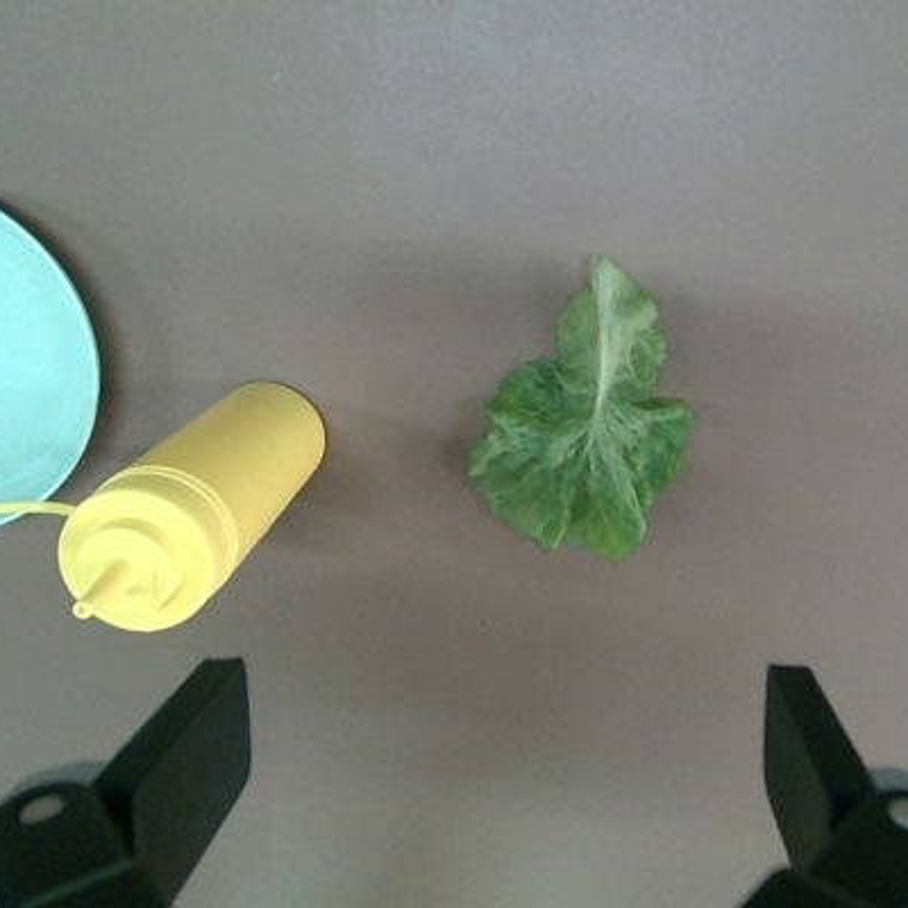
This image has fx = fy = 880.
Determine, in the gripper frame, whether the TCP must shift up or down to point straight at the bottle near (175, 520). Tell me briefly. Shift down.
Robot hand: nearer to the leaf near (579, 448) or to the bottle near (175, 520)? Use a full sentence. Of the two candidates, the leaf near (579, 448) and the bottle near (175, 520), the one nearest the TCP is the bottle.
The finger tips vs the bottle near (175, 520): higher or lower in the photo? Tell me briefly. In the photo, the finger tips appear lower than the bottle near (175, 520).
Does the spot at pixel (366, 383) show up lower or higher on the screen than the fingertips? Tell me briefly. In the shot, the spot at pixel (366, 383) appears higher than the fingertips.
